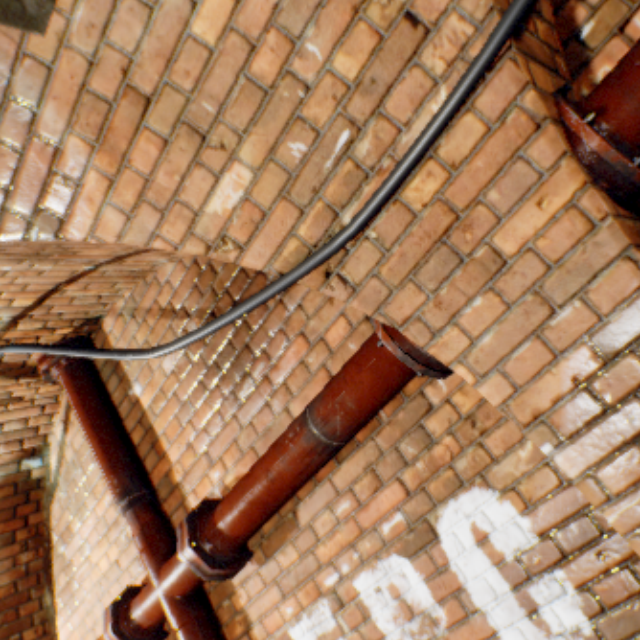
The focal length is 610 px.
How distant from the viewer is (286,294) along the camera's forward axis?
270 cm

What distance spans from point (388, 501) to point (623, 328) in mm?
1216

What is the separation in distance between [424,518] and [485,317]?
933mm

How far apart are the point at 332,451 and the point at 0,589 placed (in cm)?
326

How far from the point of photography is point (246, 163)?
6.21ft

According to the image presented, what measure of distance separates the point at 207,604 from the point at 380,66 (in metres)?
2.74

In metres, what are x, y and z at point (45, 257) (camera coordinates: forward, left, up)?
(2.68, 1.17, 0.26)

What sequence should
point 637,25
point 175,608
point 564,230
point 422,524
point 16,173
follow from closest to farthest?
point 564,230 → point 637,25 → point 16,173 → point 422,524 → point 175,608

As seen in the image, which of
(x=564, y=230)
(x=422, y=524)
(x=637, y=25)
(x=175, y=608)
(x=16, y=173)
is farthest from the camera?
(x=175, y=608)

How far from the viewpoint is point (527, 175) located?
1.59 metres

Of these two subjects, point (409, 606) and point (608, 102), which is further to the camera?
point (409, 606)

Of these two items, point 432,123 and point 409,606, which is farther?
point 409,606

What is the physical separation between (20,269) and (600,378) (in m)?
2.42

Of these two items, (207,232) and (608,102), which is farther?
(207,232)

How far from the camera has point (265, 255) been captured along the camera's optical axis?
202 centimetres

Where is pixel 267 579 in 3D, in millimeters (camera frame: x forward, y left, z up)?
(2911, 244, -1233)

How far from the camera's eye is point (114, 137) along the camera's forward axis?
6.34 feet

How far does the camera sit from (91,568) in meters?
4.08

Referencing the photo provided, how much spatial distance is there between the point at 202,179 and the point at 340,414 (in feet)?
3.19

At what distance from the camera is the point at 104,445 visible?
3.50m

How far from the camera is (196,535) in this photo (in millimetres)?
2877

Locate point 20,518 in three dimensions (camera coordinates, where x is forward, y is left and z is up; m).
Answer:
(4.38, 2.09, -1.39)

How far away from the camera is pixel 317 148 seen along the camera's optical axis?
180cm
